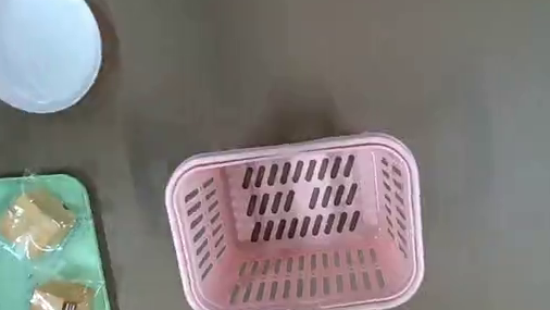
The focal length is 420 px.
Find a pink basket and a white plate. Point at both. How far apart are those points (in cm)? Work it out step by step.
Pink basket: pixel (308, 228), depth ≈ 62.3 cm
White plate: pixel (32, 36), depth ≈ 57.2 cm
Difference in the image plane ≈ 46.5 cm
Depth difference = 62.3 - 57.2 = 5.1 cm
Total distance = sqrt(difference in the image plane^2 + depth difference^2) = sqrt(46.5^2 + 5.1^2) = 46.8 cm
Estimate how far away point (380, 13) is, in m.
0.552
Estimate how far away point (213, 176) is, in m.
0.582
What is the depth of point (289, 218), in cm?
62.0
